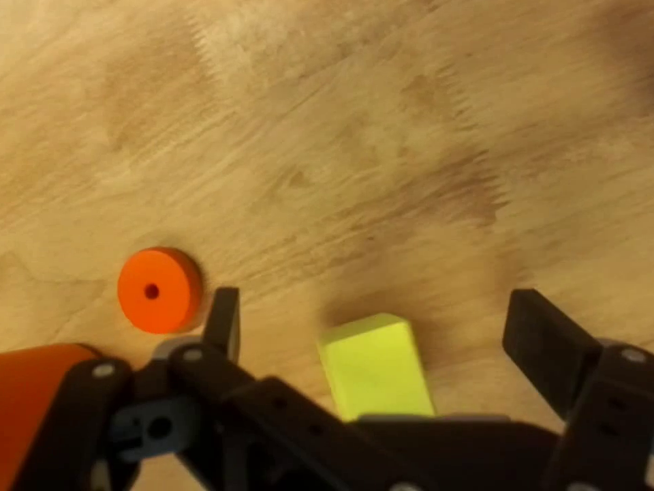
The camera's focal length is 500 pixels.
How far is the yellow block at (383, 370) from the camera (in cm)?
16.1
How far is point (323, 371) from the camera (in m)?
0.198
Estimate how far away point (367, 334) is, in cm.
16.1
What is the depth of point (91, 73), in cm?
22.5
